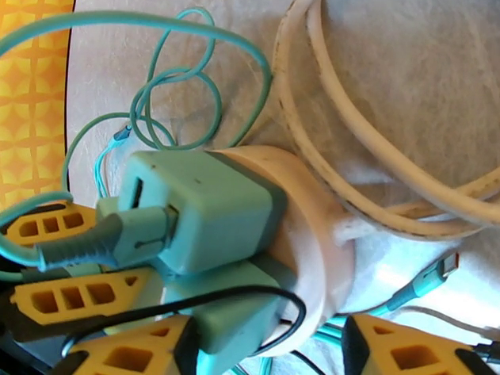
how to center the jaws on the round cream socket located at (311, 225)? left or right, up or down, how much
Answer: 1.1 centimeters to the right and 1.1 centimeters up
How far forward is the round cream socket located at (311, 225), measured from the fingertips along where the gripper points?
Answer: About 3.1 centimeters
